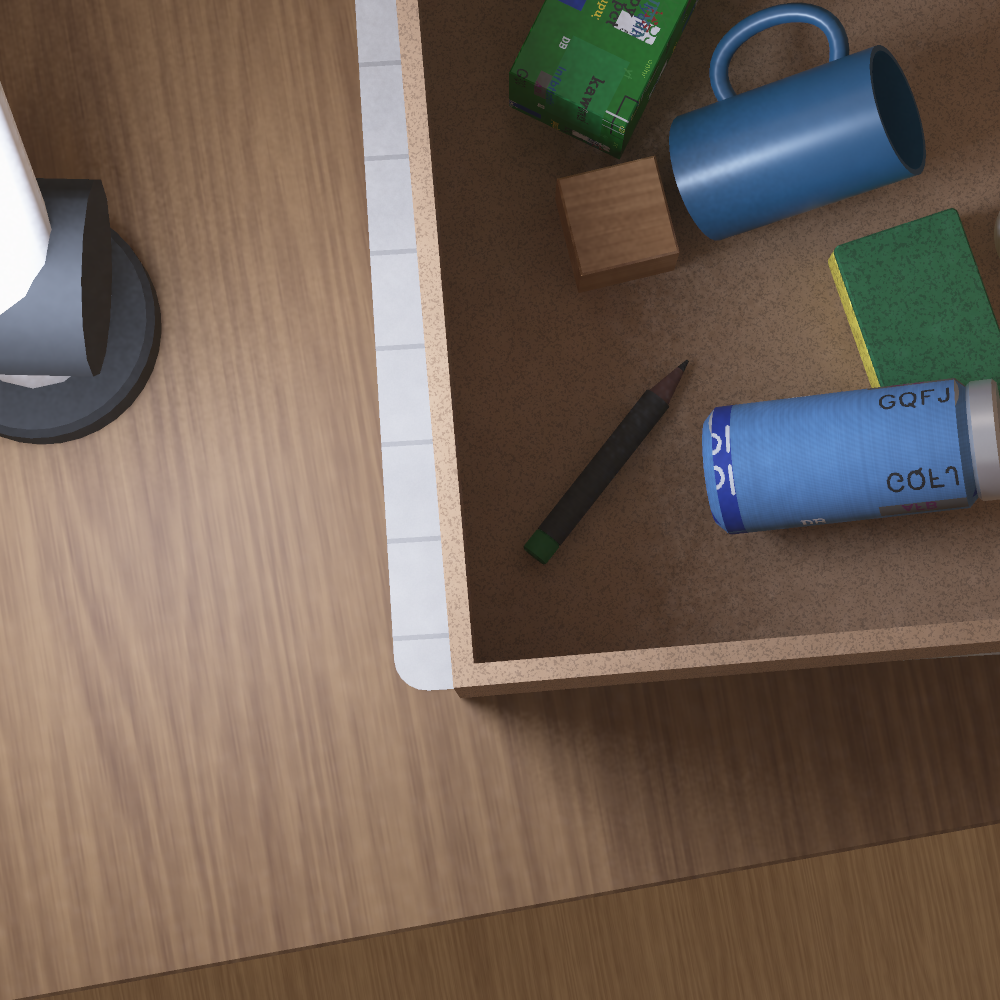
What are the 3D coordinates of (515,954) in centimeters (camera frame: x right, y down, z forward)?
(1.2, 35.1, 211.9)

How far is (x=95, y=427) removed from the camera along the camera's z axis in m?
1.436

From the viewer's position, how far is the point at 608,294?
4.775 feet

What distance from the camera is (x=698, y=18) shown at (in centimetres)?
147.0

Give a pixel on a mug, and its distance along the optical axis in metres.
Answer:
(795, 132), 1.370 metres

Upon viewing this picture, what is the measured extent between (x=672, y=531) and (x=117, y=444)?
11.68 inches

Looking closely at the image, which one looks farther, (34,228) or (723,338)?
(723,338)

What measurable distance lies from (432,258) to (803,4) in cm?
25.2

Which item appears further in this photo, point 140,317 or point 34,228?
point 140,317

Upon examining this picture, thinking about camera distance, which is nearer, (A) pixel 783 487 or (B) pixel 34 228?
(B) pixel 34 228

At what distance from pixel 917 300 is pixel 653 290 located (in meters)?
0.139

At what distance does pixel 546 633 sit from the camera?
143.7 cm

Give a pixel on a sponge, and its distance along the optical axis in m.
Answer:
(918,303), 1.421 m

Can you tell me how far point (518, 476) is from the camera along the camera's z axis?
56.92 inches

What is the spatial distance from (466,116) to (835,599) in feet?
1.059

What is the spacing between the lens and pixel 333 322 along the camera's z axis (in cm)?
145.8

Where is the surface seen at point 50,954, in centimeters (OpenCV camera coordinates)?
(-23.3, 23.6, 142.5)

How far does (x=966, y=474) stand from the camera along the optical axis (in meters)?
1.350

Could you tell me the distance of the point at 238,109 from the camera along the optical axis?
1.470m
